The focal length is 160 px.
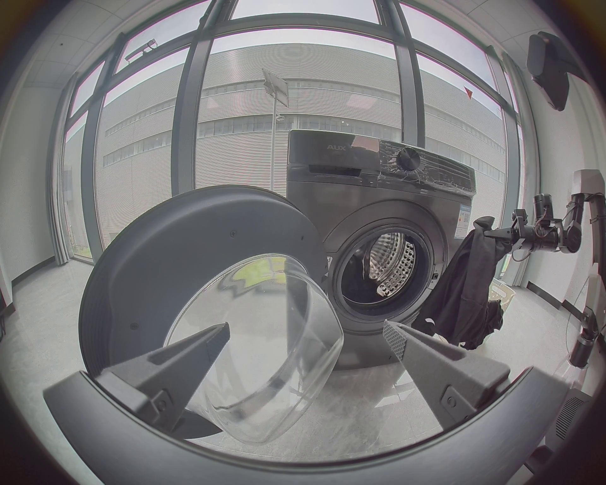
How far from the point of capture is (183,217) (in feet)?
0.39

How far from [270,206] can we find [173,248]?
116 millimetres

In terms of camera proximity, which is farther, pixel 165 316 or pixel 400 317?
pixel 400 317

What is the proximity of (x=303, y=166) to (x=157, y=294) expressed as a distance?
339 millimetres

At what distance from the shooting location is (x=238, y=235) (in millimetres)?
167

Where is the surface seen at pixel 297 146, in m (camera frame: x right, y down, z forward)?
(-0.010, -0.210, 0.328)

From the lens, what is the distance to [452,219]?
1.251 feet

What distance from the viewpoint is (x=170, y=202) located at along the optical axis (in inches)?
4.68

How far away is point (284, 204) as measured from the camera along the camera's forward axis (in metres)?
0.22

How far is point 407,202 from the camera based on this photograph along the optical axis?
0.37 m

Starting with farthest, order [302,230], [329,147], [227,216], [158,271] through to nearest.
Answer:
[329,147] > [302,230] > [227,216] > [158,271]

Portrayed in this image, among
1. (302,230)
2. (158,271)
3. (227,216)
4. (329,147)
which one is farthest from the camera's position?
(329,147)

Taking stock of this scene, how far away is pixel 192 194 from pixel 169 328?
0.13m

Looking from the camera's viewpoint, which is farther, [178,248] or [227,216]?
[227,216]

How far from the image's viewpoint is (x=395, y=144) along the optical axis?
1.083 feet

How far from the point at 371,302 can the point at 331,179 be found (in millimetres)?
460

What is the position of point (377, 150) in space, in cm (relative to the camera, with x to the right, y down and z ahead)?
(17.4, -21.4, 33.1)

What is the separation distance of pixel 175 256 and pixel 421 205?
20.04 inches

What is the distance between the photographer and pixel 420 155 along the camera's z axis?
333 mm

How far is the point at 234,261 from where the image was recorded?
0.558 feet

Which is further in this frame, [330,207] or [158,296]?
[330,207]

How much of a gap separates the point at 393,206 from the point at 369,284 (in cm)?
38.5

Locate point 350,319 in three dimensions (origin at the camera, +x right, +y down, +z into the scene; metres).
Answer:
(0.156, 0.250, 0.485)
